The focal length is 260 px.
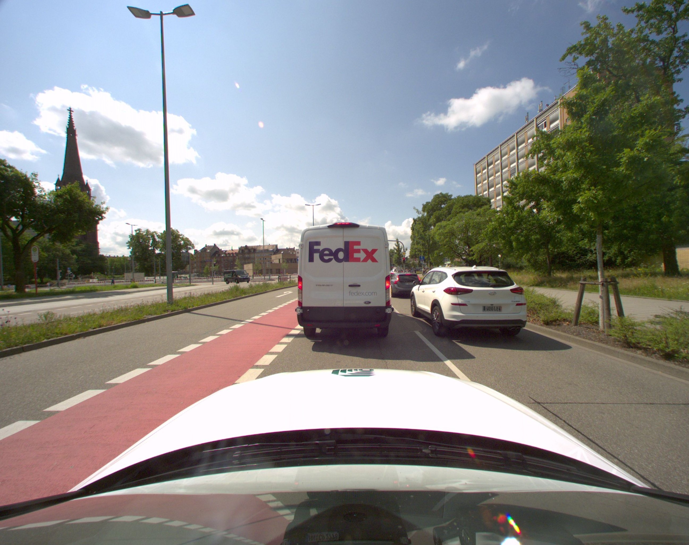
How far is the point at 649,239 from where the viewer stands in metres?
13.2

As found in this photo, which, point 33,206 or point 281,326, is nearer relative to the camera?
point 281,326

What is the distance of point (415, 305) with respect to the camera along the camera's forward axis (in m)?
8.69

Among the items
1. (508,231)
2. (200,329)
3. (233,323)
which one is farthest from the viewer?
(508,231)

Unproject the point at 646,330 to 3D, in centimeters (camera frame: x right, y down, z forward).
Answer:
(512, 101, 444)

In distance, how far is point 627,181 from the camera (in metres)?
4.80

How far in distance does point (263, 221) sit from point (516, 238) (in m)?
47.3

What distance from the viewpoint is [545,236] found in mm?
17710

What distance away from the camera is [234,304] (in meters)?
12.6

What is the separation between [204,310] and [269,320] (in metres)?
3.84

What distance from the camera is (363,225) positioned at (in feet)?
18.4

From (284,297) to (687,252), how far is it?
2960 centimetres

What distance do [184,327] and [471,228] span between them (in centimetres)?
2862

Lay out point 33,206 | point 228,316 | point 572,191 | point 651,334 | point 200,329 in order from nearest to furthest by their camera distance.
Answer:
point 651,334, point 572,191, point 200,329, point 228,316, point 33,206

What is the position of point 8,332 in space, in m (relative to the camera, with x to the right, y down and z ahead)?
(-7.10, 1.26, 5.37)

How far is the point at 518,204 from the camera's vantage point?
17.6m

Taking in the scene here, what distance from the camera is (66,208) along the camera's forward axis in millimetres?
22446

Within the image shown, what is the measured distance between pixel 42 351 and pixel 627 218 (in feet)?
73.8

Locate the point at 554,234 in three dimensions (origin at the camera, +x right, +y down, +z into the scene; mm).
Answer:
(12953, -2253, 16304)

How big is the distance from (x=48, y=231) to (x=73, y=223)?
1.79 metres

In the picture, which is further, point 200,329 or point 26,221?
point 26,221

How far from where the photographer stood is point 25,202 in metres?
21.6

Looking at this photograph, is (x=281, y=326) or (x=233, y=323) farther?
(x=233, y=323)
